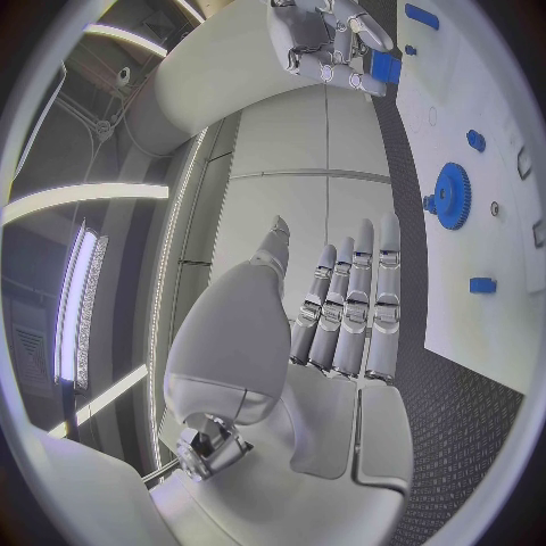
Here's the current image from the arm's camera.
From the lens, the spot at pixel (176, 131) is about 107.5 centimetres away.
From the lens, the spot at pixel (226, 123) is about 155.3 centimetres away.
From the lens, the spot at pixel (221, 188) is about 144.9 centimetres away.
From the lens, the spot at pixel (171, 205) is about 123.5 centimetres away.
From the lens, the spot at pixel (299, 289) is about 93.6 centimetres away.
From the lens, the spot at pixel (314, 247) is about 92.1 centimetres away.
